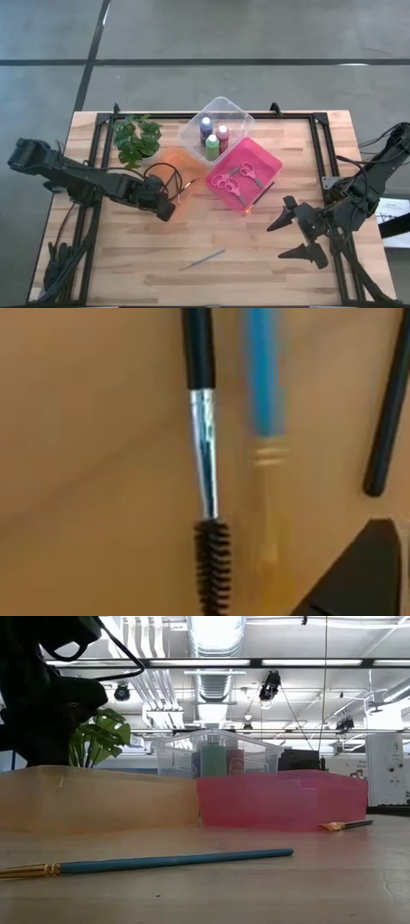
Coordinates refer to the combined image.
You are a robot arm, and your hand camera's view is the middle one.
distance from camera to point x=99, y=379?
roughly 15.4 cm
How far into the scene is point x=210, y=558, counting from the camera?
roughly 15.4 cm
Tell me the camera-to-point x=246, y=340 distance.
roughly 15.3 cm
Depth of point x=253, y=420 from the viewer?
roughly 15.4 cm
